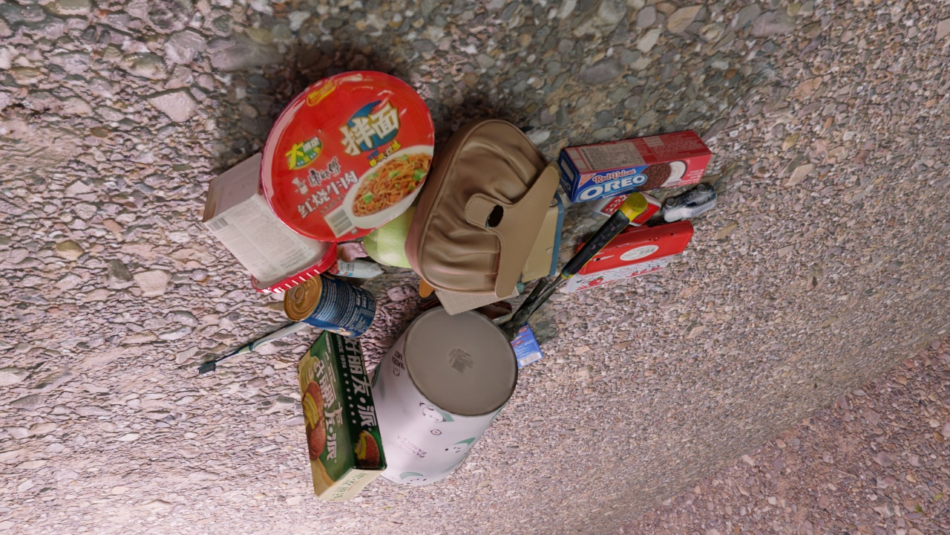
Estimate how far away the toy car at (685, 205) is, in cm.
108.6
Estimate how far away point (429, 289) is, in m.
1.07
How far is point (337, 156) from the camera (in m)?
0.69
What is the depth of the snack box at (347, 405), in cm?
105.3
